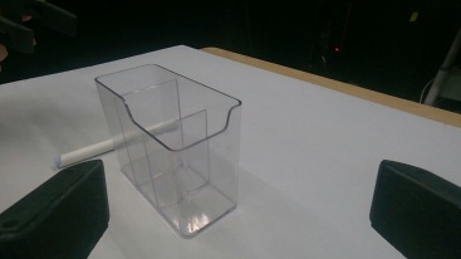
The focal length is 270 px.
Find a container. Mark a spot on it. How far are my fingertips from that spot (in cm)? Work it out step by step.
Where the fingertips would meet: pixel (231, 166), depth ≈ 11.2 cm
Container: pixel (182, 182), depth ≈ 18.4 cm
Forward = object depth - fingertip depth = 18.4 - 11.2 = 7.2 cm
Right of the fingertips ≈ -2.7 cm
Down from the fingertips ≈ 1.5 cm
Straight-line distance = √(forward² + right² + down²) = √(7.2² + (-2.7)² + 1.5²) = 7.8 cm
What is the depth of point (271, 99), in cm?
43.4
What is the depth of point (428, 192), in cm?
7.0
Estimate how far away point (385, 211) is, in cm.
8.4
